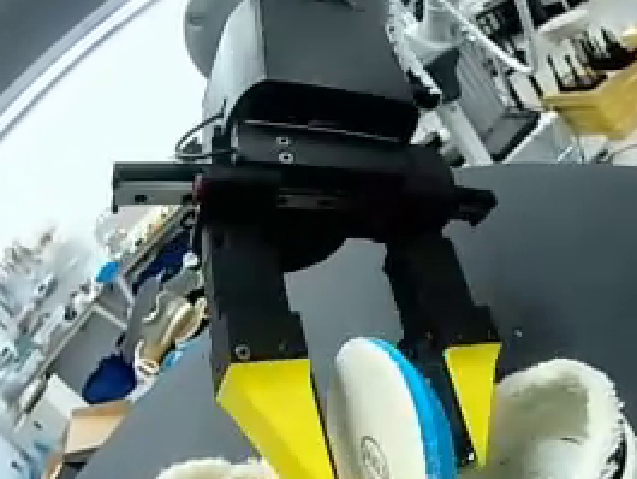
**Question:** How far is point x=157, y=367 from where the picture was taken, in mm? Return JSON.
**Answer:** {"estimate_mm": 1249}

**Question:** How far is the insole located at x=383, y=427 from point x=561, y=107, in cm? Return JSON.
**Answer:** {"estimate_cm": 225.7}

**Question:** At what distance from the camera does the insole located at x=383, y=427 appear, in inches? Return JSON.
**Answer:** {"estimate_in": 4.3}

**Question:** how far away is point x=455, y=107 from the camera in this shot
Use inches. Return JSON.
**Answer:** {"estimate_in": 55.4}

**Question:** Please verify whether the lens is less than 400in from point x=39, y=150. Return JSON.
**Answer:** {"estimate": true}

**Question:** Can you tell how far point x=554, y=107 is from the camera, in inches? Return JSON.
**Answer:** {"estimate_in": 80.6}

